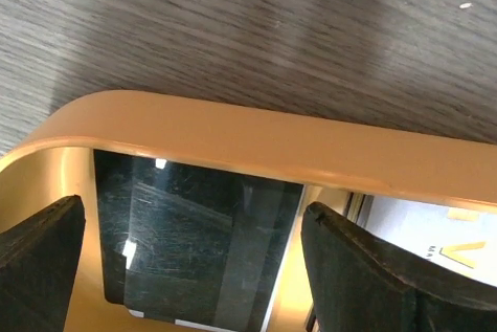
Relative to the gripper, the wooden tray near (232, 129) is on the right.
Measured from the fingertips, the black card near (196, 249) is 0.018 m away.
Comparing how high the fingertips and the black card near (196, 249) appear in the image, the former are higher.
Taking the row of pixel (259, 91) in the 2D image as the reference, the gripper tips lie below it.
